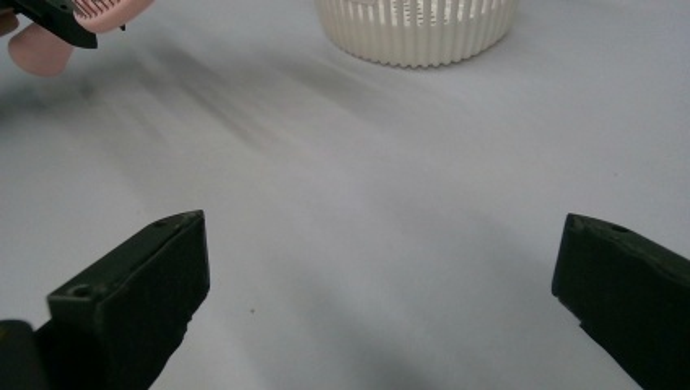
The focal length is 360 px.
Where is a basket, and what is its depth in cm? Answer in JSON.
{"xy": [404, 33], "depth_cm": 22.1}
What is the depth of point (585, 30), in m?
0.241
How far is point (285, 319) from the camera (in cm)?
14.9
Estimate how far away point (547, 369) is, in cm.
12.2
